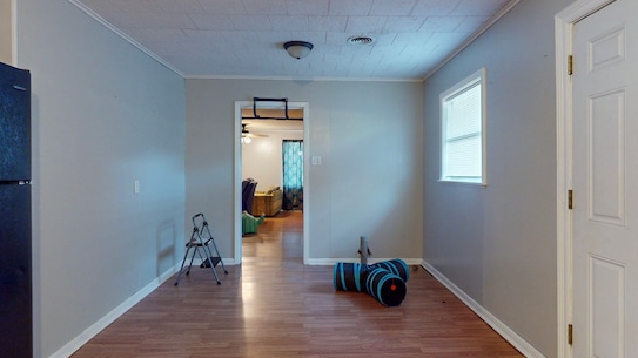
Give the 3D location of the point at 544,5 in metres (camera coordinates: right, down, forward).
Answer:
(1.38, -1.06, 1.99)

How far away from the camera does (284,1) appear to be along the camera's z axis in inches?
91.7

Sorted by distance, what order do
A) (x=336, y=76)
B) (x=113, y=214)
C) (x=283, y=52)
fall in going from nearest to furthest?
1. (x=113, y=214)
2. (x=283, y=52)
3. (x=336, y=76)

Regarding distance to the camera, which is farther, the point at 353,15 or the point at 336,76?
the point at 336,76

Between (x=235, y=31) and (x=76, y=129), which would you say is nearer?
(x=76, y=129)

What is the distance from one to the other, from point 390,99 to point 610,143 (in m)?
2.96

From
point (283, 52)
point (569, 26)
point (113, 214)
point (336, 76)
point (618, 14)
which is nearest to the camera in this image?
point (618, 14)

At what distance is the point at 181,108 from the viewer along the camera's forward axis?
13.9 feet

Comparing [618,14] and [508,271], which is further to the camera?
[508,271]

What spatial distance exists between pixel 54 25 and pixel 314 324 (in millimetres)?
2805

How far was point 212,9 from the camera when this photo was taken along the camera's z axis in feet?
8.07

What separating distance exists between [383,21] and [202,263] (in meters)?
3.48

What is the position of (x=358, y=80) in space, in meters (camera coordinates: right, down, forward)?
(0.53, -1.29, 4.35)

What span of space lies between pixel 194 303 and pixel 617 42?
3567mm

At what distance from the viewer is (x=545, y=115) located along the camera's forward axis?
6.62 ft

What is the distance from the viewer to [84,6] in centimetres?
241

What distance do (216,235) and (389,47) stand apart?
3077mm

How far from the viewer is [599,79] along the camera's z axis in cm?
164

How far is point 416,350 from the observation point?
2360mm

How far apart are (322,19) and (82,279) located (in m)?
2.62

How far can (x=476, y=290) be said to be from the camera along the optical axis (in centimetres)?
295

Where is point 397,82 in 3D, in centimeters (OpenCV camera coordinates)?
(104, -127, 437)

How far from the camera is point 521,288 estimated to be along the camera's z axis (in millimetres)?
2306
